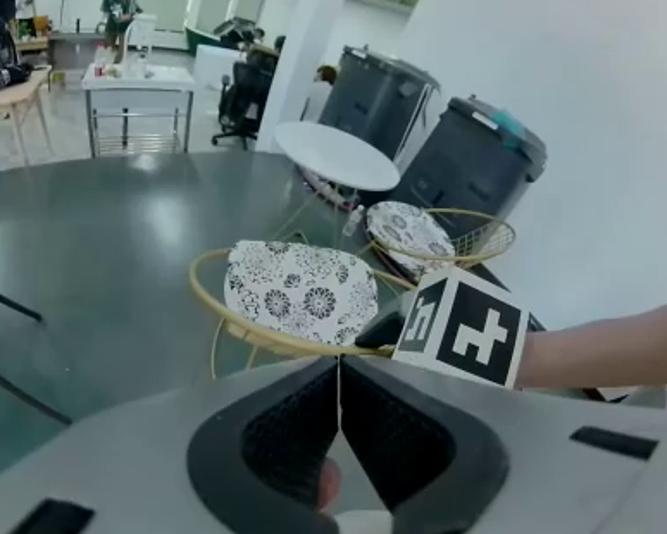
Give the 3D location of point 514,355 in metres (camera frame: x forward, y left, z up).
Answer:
(0.142, -0.111, -0.059)

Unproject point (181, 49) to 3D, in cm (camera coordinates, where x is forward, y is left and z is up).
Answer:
(479.4, 407.0, 549.9)

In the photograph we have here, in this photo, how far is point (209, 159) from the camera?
68.07 inches

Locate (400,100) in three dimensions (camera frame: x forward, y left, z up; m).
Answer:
(1.373, -0.418, 1.021)

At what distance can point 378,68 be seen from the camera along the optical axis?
126.0cm

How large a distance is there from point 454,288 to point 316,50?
7.037ft

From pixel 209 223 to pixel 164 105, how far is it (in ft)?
3.154

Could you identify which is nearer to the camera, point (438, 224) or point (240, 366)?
point (240, 366)

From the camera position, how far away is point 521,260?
5.694 feet

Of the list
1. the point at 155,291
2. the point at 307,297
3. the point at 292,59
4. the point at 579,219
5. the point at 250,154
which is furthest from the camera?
the point at 250,154

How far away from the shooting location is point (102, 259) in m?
0.956

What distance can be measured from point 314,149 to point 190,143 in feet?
7.091

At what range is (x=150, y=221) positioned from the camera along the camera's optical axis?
1188mm

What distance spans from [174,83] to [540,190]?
2619 mm

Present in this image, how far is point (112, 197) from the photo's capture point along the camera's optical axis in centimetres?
116.9

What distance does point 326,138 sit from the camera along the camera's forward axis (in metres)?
0.966

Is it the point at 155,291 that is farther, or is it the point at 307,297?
the point at 155,291

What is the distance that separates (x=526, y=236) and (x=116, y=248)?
2524mm

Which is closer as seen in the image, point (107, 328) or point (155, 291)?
point (107, 328)

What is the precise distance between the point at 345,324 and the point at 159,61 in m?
6.703

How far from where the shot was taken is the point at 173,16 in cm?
399.9

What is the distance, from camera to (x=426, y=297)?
180 millimetres

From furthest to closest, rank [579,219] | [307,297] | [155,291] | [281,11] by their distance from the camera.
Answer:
1. [281,11]
2. [579,219]
3. [155,291]
4. [307,297]
